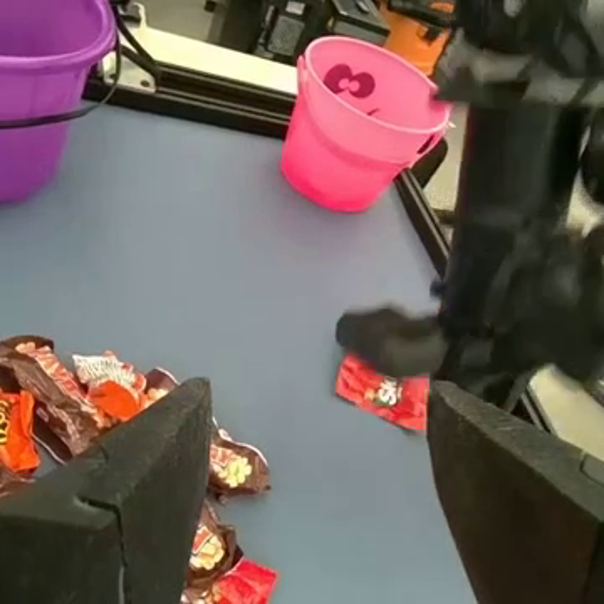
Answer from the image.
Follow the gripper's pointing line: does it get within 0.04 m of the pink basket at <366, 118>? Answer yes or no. no
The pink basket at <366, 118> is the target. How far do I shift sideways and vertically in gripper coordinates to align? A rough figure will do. 0.07 m to the right and 0.04 m up
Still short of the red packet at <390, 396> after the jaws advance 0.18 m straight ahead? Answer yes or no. yes
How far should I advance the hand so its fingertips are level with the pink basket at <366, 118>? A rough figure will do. 0.39 m
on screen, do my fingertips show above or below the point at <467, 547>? above
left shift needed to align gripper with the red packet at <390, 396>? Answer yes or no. no
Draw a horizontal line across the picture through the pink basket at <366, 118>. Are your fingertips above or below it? below
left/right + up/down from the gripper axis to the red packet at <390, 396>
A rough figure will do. 0.08 m to the right and 0.15 m down
